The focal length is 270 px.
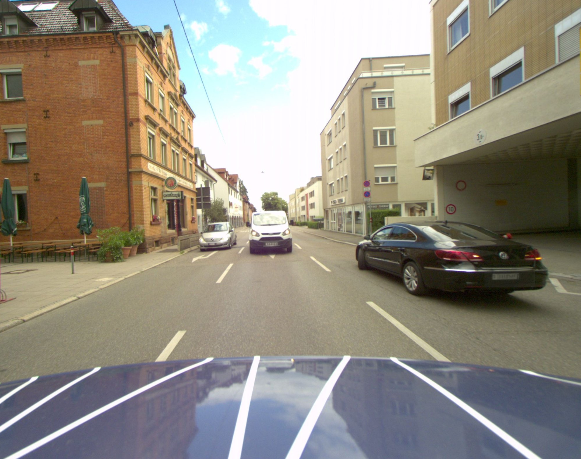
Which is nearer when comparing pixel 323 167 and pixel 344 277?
pixel 344 277

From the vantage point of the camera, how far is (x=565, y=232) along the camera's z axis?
15526 millimetres

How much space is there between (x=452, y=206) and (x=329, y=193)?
15.6 meters

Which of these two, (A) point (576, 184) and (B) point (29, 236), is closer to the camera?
(B) point (29, 236)

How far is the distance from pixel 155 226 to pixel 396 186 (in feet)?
55.4

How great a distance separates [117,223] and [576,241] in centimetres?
2106

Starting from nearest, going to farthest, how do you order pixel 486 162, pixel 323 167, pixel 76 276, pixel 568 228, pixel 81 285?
pixel 81 285 → pixel 76 276 → pixel 486 162 → pixel 568 228 → pixel 323 167

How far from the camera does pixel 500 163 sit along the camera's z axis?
16.0 meters

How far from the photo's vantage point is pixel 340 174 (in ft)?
84.7

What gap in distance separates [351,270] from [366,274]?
667 millimetres

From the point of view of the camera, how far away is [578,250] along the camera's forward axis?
10.6 meters

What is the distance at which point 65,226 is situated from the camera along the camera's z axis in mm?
12594

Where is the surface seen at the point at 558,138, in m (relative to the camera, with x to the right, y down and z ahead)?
(9.22, -3.22, 10.57)

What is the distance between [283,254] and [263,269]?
375cm

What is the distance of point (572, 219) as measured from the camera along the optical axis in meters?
16.6

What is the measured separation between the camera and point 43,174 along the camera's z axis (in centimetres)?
1234

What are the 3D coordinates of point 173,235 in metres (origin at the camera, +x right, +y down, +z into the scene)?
(-8.04, 0.42, 17.11)

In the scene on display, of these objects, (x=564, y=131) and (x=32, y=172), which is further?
(x=32, y=172)

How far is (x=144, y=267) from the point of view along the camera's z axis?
10063mm

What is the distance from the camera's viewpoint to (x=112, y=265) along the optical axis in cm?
1029

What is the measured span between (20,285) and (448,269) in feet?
35.9

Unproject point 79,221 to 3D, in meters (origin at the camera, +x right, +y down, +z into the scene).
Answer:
(-11.15, -0.43, 12.67)

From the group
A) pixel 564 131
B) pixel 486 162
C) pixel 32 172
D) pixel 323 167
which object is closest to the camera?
pixel 564 131
